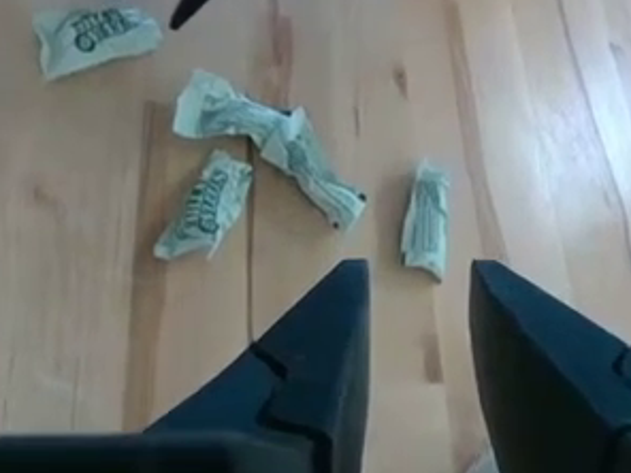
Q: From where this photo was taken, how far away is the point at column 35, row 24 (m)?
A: The camera is 0.275 m from the point at column 35, row 24.
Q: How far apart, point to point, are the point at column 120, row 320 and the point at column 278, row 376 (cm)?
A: They're about 19.1 cm apart.
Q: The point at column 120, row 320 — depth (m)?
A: 0.249 m.
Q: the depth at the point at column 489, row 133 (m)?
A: Estimated at 0.368 m.
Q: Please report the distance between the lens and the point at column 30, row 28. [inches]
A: Its depth is about 10.7 in.
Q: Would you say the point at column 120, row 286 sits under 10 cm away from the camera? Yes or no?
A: No.
